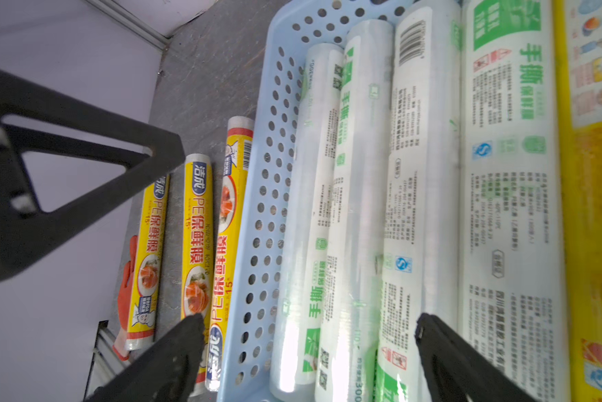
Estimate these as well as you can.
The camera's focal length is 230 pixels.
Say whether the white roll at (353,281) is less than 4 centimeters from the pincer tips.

No.

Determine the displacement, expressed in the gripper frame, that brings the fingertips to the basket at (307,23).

Left: 0.2 centimeters; up: 13.1 centimeters; forward: 20.4 centimeters.

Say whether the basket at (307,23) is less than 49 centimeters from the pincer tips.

Yes.

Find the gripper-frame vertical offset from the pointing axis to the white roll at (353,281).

Down: 3.8 centimeters.

